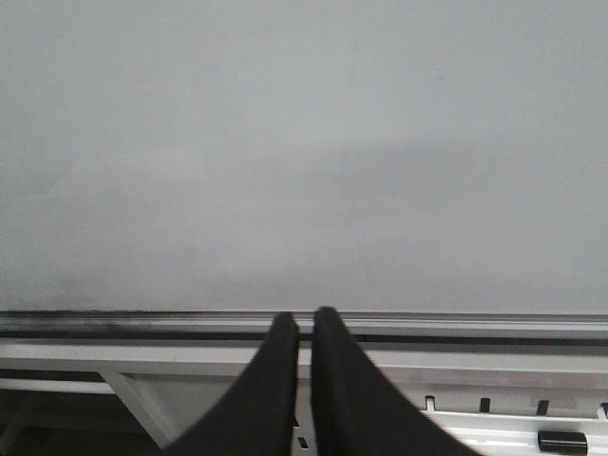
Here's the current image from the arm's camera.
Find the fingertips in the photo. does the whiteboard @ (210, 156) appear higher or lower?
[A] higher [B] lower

A

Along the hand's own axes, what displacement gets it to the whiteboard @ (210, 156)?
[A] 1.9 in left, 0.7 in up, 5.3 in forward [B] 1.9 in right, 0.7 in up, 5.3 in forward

A

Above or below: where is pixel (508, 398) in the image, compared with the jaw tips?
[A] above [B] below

B

